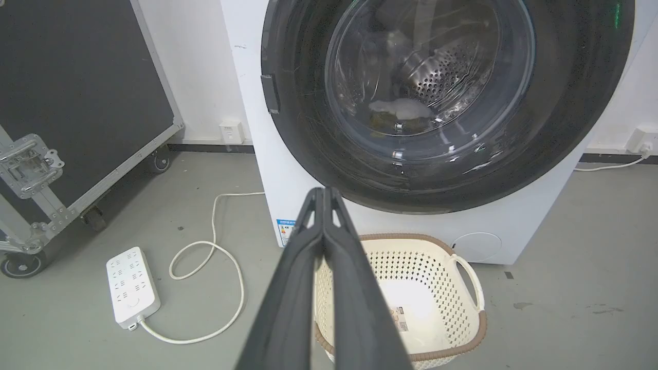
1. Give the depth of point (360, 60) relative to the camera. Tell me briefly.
About 418 mm.
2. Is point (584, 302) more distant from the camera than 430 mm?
yes
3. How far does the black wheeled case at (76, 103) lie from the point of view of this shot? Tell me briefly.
Around 699 mm.
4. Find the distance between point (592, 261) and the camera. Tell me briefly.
Approximately 637 mm.
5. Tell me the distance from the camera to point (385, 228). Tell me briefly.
Roughly 601 mm from the viewpoint.
